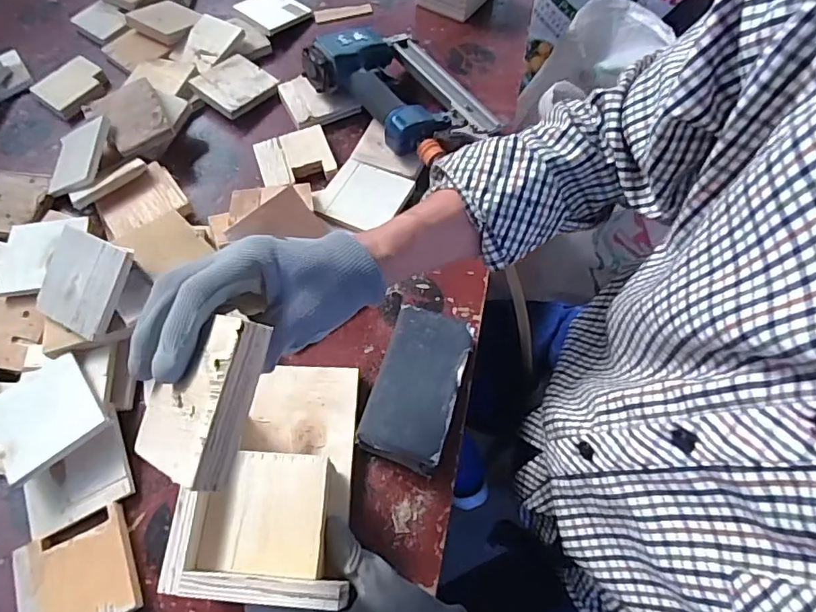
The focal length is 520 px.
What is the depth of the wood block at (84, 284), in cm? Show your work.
Edge pixels: (102, 239), (65, 331)
Actual size ≈ 9.7 cm
Size in pixels = √((102 − 65)² + (331 − 239)²) = 99 px
Depth = focal length × actual size ÷ size in pixels = 520 × 9.7 ÷ 99 = 50.9 cm
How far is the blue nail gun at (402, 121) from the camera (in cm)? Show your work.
Edge pixels: (328, 32), (466, 144)
Actual size ≈ 22.9 cm
Size in pixels = √((466 − 328)² + (144 − 32)²) = 178 px
Depth = focal length × actual size ÷ size in pixels = 520 × 22.9 ÷ 178 = 66.9 cm
